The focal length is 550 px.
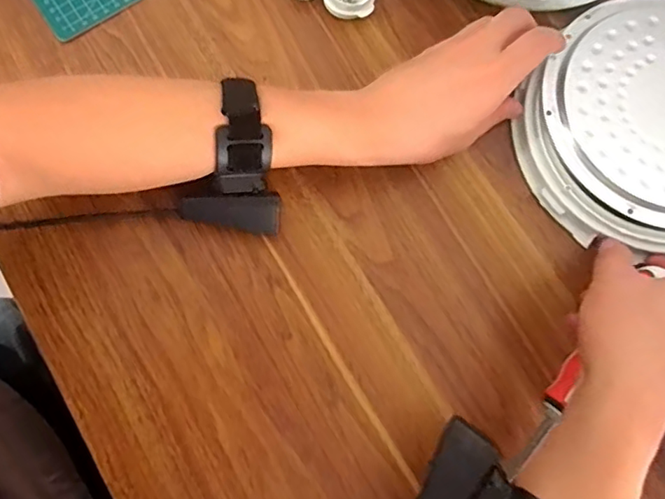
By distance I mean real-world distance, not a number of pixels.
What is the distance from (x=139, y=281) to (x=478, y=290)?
0.796 feet

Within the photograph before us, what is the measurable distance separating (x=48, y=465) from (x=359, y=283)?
0.27m

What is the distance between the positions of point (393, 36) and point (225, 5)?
139 mm

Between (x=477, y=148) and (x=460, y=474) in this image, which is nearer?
(x=460, y=474)

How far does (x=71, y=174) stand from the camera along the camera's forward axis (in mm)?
310

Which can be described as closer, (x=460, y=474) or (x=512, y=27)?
(x=460, y=474)

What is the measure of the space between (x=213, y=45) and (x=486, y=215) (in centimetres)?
24.8

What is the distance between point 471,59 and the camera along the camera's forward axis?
0.37 metres

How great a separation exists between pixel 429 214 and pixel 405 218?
0.02 metres

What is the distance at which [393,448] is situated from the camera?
392 mm

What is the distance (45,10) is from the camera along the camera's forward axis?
16.11 inches

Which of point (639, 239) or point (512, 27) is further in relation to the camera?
point (639, 239)

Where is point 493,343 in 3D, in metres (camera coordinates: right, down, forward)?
(0.109, 0.063, 0.407)

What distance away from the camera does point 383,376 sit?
398mm

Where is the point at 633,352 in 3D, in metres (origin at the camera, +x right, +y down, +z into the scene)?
(0.160, 0.054, 0.328)

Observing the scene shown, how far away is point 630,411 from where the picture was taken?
1.040 ft

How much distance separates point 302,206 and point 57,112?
0.18 metres

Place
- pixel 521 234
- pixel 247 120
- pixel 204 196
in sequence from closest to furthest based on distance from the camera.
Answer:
pixel 247 120
pixel 204 196
pixel 521 234

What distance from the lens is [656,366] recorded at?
12.69 inches

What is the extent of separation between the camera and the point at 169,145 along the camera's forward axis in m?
0.32

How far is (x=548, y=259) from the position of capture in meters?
0.42

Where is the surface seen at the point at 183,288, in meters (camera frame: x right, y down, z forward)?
(-0.108, 0.028, 0.385)

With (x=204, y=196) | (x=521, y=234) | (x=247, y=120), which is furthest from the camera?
(x=521, y=234)
